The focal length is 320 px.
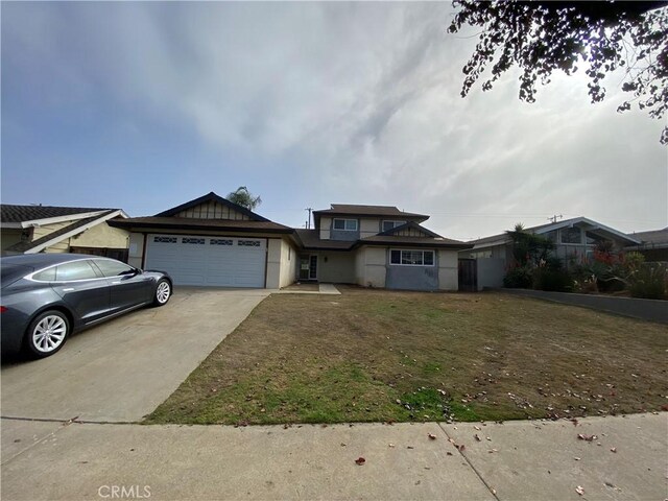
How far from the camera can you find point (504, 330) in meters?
7.60

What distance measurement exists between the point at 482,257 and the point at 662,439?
21682 mm

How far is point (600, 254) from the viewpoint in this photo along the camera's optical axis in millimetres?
14570

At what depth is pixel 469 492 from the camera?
236 centimetres

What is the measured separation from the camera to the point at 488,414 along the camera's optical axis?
3529 millimetres

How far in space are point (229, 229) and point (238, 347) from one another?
28.5 ft

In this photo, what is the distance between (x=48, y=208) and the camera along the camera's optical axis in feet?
56.4

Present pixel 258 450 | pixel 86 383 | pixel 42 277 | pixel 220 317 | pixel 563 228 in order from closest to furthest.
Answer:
pixel 258 450 → pixel 86 383 → pixel 42 277 → pixel 220 317 → pixel 563 228

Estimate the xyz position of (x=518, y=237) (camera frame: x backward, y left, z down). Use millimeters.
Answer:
(-18703, -10738, -761)

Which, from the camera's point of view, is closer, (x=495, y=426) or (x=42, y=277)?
(x=495, y=426)

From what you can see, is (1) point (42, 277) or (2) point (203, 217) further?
(2) point (203, 217)

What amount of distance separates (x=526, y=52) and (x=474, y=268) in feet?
51.3

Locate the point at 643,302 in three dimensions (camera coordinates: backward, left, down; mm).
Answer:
(-10289, -9924, 1657)

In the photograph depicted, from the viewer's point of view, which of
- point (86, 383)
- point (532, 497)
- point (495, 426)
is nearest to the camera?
point (532, 497)

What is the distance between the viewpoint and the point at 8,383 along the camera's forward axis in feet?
13.7

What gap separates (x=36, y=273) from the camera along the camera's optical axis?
513 centimetres

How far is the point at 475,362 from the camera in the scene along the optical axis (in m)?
5.23

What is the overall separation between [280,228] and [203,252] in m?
3.50

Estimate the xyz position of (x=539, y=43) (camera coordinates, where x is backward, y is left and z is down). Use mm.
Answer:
(-5051, -3229, -3261)

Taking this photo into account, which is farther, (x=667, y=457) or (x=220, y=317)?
(x=220, y=317)

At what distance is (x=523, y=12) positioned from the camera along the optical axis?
15.7 feet

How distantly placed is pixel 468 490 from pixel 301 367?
9.09 feet

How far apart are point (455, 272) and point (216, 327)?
48.3ft
